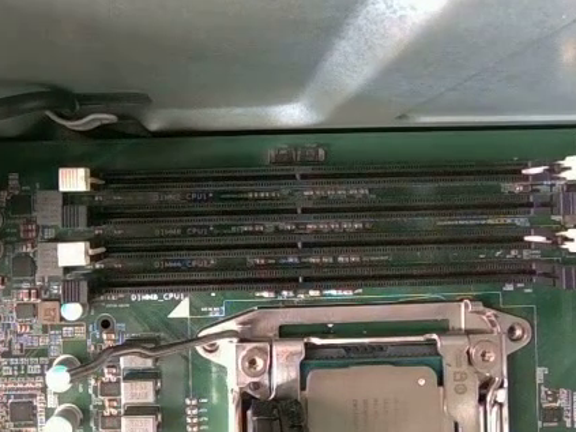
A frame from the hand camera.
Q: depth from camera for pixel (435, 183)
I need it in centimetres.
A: Somewhere near 16.9 centimetres.
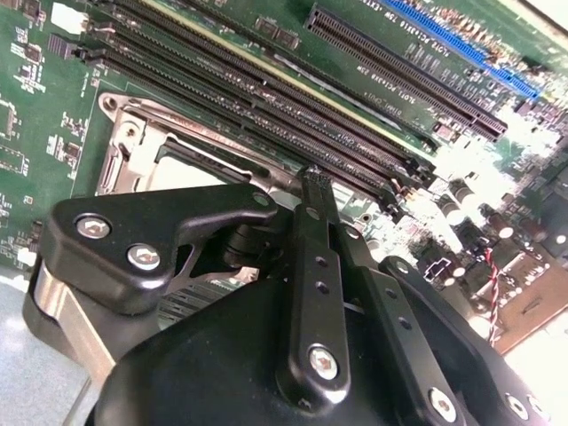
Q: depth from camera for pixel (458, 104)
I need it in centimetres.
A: Somewhere near 13.4 centimetres.
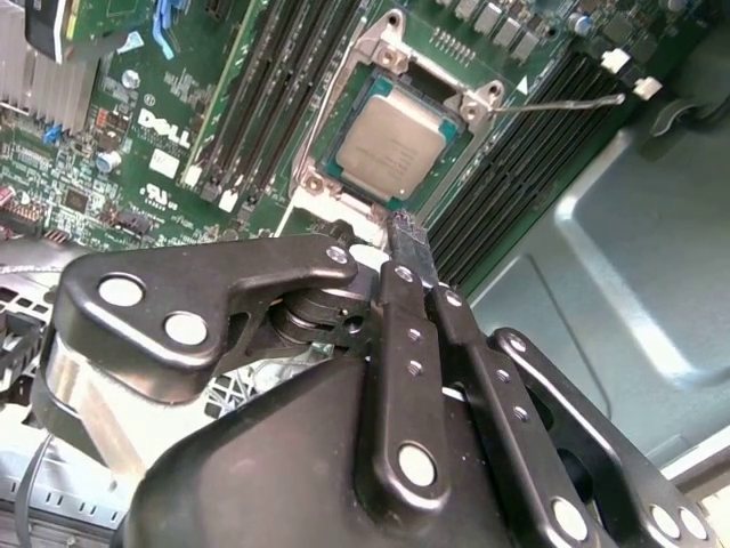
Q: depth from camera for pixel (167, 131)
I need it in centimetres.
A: Somewhere near 22.3 centimetres.
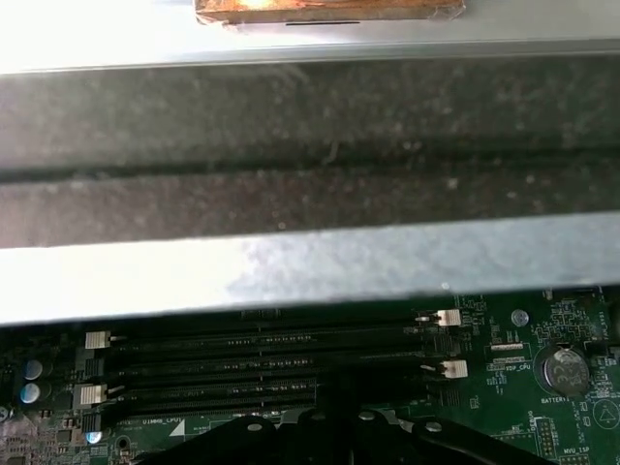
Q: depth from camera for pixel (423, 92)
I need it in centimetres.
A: Somewhere near 2.9 centimetres.
